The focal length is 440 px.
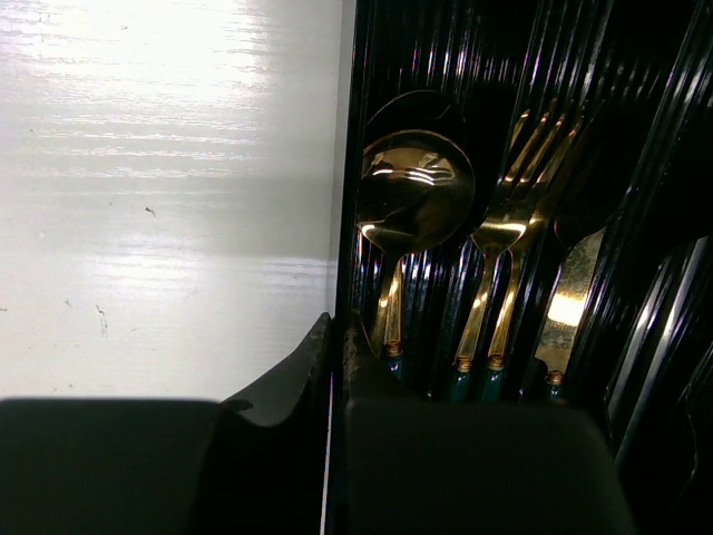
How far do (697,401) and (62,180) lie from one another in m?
0.29

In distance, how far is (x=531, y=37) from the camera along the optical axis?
5.39 inches

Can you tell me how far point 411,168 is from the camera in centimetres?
14.7

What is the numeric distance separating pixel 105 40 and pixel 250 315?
0.11 metres

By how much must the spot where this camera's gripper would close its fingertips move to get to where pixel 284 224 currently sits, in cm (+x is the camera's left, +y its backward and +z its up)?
(2.1, -1.5, 3.4)

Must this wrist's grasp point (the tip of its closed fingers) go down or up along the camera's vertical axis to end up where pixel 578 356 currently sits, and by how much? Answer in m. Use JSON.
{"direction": "down", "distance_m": 0.022}

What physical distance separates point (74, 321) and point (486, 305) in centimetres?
16.6

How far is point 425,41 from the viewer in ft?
0.45

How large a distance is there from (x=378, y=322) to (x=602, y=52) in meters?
0.12

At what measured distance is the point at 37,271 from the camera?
16.2 cm

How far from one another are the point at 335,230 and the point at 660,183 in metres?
0.12

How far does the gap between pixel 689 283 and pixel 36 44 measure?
0.832ft

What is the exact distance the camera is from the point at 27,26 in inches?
5.04

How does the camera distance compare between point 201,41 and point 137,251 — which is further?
point 137,251

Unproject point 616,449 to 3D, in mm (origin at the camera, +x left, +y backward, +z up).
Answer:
(-137, -228, -94)

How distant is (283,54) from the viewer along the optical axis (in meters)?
0.14

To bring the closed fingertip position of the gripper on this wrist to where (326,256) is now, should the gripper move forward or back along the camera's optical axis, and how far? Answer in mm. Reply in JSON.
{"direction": "forward", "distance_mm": 23}

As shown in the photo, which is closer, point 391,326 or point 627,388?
point 391,326

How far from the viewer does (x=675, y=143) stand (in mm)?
153

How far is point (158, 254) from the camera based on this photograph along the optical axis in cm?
16.4

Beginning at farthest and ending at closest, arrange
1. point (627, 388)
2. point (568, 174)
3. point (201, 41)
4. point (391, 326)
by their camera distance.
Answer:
point (627, 388) > point (391, 326) > point (568, 174) > point (201, 41)

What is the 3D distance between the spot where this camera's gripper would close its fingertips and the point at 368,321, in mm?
29

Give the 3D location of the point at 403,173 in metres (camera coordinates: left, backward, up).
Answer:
(-0.016, -0.147, 0.033)

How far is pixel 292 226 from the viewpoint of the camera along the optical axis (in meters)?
0.17

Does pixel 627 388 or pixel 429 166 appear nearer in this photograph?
pixel 429 166

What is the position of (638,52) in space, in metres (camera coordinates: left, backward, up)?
(-0.092, -0.140, 0.071)

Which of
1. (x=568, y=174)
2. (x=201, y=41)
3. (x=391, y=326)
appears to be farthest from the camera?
(x=391, y=326)
